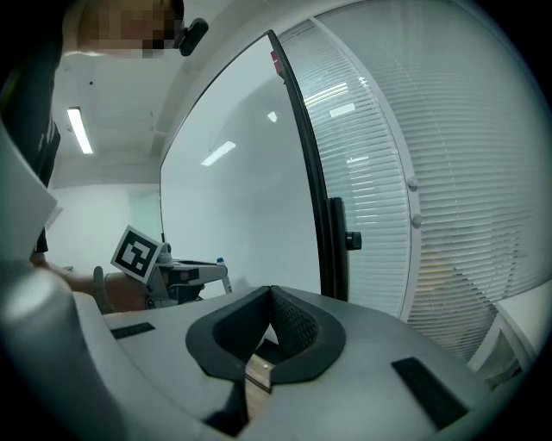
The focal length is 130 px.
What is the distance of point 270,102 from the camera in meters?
0.20

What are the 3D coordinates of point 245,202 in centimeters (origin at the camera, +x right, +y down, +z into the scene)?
(-6.2, -3.4, 25.9)

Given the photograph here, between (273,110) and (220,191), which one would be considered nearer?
(273,110)

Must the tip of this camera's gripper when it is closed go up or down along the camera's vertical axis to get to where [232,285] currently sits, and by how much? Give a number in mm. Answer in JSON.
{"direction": "down", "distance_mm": 122}

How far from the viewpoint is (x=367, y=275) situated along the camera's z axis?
37.5 centimetres

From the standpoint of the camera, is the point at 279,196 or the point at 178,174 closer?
the point at 279,196

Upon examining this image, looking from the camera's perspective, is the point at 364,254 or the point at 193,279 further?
the point at 364,254

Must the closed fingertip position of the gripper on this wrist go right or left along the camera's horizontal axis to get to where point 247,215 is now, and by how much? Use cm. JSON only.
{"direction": "left", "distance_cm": 5.1}

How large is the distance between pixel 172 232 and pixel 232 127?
28.44 inches

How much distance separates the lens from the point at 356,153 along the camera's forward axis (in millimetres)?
365

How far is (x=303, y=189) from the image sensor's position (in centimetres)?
18.5

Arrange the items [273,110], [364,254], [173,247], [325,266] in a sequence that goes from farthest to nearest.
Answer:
[173,247] > [364,254] > [273,110] > [325,266]

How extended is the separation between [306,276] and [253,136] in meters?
0.28

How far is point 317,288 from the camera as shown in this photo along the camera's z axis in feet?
0.59

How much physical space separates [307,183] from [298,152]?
0.169ft

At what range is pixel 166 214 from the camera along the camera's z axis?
2.489 feet

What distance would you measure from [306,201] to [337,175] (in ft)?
1.02

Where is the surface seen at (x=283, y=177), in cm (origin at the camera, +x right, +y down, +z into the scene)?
(1.2, -6.9, 20.3)

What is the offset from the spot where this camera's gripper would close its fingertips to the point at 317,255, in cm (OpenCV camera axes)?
(6.7, -0.2, 7.2)

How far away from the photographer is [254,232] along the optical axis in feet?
0.82

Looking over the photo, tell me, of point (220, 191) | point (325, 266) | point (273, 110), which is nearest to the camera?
point (325, 266)

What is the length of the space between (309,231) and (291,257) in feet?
0.18

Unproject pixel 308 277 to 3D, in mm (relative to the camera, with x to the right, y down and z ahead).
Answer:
(51, 91, 190)

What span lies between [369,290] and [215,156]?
2.171 ft

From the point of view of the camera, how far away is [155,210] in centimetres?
286.7

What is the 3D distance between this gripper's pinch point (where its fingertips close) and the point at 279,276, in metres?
0.13

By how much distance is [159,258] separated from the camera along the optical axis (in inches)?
6.27
